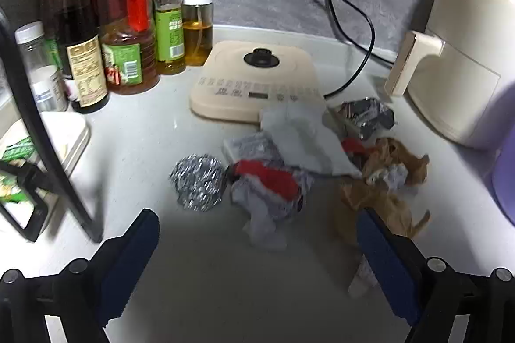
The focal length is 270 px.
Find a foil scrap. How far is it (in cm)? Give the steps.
Location: (199, 178)
Endpoints: (172, 182), (226, 183)
Size in pixels = √((226 − 172)² + (183 − 182)²) = 54 px
Physical size ≈ 4.5 cm
Distance = focal length × physical size ÷ size in pixels = 270 × 4.5 ÷ 54 = 22.5 cm
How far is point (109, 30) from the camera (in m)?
0.297
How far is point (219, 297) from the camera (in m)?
0.169
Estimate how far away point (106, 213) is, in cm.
21.0
